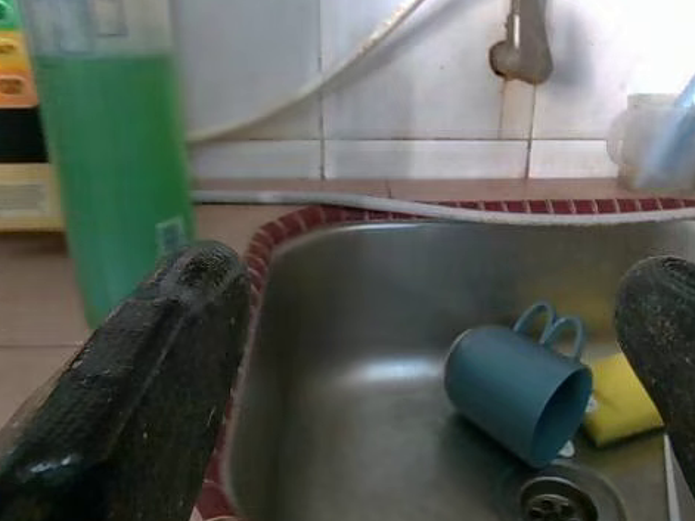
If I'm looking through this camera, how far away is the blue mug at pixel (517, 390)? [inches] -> 16.4
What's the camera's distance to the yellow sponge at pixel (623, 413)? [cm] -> 44.9
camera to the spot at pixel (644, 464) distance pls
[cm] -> 43.1
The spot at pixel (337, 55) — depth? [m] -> 0.498
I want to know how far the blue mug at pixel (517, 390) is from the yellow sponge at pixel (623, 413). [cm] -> 10.3
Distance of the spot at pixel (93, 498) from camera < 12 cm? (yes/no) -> Yes.
